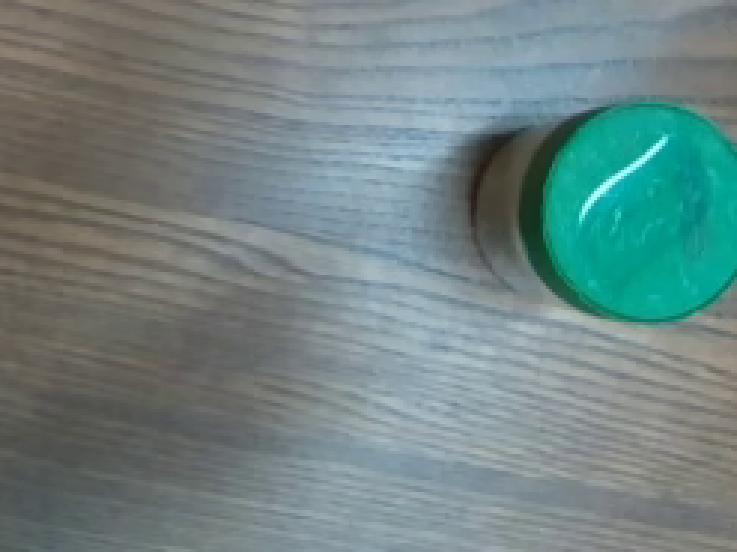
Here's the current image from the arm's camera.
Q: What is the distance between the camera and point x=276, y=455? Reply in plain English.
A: I'd estimate 14.1in.
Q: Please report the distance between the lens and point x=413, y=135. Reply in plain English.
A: Its depth is about 14.1in.
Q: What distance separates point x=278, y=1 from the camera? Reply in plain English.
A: Looks like 13.7in.
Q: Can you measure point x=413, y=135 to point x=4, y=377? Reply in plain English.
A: 6.7in or so.
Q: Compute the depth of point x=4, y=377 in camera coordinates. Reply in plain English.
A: It's about 13.6in away.
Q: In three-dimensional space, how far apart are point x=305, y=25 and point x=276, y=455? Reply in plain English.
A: Somewhere around 6.2in.
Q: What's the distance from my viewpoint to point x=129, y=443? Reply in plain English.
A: Around 13.9in.
